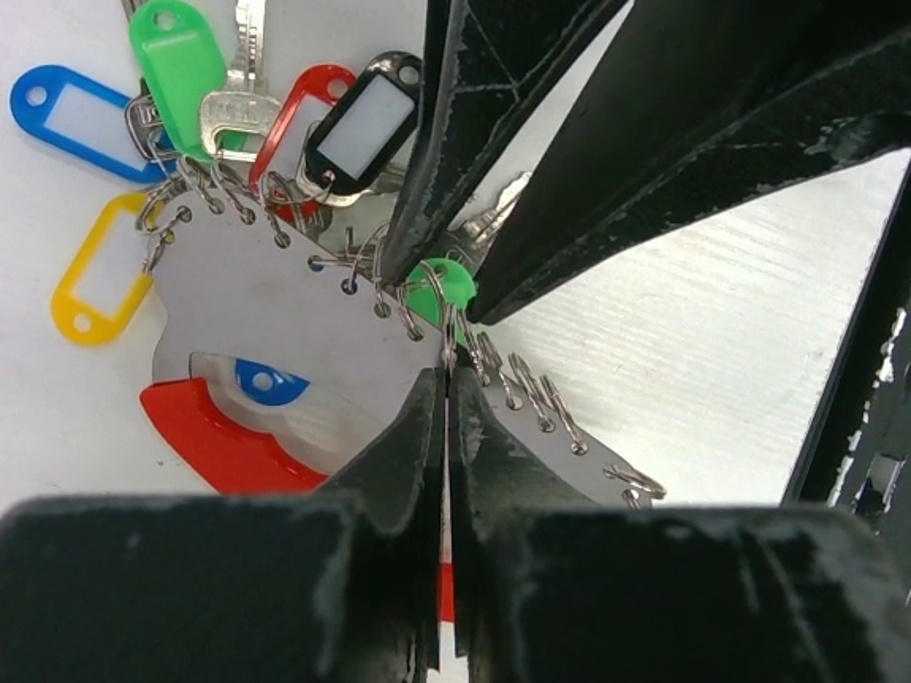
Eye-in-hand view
Operator: When handing tools across in bottom-to-top image order, which of the yellow tag located at 81,320 or the green-tagged key located at 179,57 passes over first?
Robot: the yellow tag
Operator: With the camera's leftward direction counted as positive, is the sideways correction the gripper needs to line up with the green-tagged key located at 179,57 negative or positive?
Robot: positive
Operator: A stop to keep the yellow tag located at 81,320 from being shoved away by the gripper should go on which side of the yellow tag located at 81,320, left or right, in the camera's view?
Robot: left
